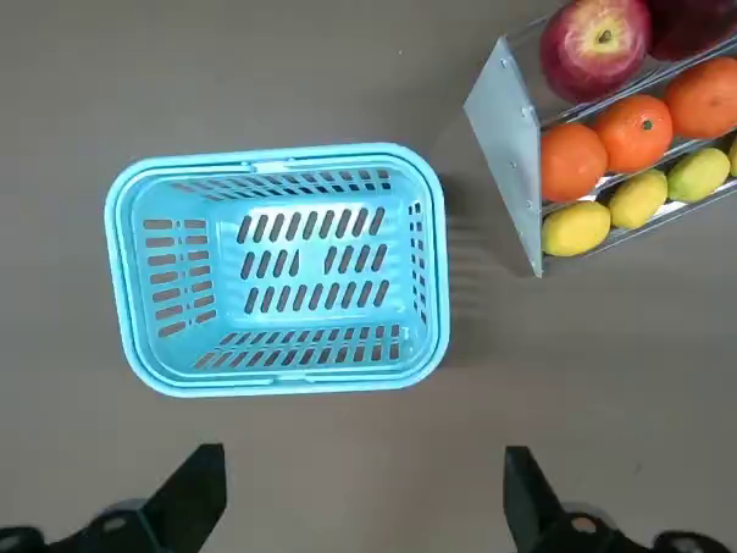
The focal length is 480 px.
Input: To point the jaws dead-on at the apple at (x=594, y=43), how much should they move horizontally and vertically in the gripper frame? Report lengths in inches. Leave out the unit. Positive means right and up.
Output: (+6.0, +8.3)
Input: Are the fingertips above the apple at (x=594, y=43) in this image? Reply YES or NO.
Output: NO
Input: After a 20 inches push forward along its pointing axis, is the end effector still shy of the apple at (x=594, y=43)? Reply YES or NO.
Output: NO
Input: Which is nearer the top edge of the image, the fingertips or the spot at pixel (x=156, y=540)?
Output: the fingertips
